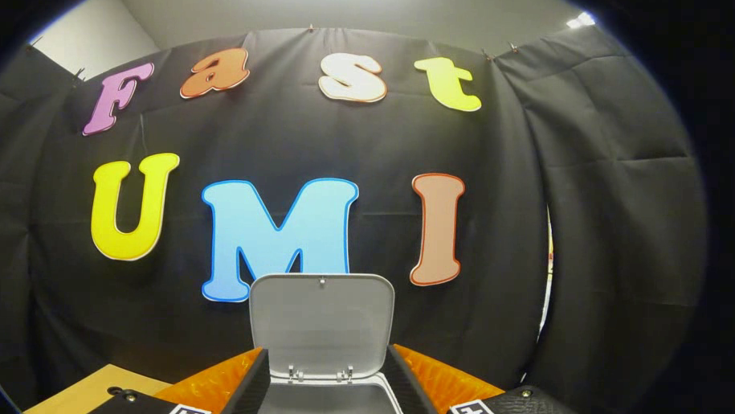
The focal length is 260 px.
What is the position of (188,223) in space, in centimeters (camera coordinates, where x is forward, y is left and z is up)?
(47.4, 39.8, -3.1)

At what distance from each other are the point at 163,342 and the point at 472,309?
2.697ft

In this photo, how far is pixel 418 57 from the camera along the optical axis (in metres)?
0.733

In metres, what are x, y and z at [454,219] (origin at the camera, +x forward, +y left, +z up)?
(0.613, -0.216, -0.028)

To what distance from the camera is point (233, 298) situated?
457 millimetres

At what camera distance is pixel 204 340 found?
432mm

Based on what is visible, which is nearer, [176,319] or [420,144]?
[176,319]

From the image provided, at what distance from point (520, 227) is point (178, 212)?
0.876 metres

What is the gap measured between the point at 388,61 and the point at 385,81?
11.6cm

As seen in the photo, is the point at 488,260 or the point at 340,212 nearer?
the point at 340,212

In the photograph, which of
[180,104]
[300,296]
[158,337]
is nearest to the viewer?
[300,296]

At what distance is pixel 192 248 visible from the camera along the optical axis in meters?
0.466

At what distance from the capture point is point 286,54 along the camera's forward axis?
2.095ft

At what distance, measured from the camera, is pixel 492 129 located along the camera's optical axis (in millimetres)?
697

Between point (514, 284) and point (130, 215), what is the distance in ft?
3.386

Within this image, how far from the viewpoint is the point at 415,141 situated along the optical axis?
63.8 centimetres

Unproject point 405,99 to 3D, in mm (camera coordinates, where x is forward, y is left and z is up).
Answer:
(670, -118, 348)

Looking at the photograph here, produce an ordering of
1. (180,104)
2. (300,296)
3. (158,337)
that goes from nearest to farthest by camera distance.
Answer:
1. (300,296)
2. (158,337)
3. (180,104)

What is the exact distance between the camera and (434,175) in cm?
61.9

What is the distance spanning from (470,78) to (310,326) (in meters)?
0.942

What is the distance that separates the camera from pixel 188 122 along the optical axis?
52.5 cm

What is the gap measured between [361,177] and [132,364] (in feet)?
2.879

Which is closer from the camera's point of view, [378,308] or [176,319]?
[378,308]
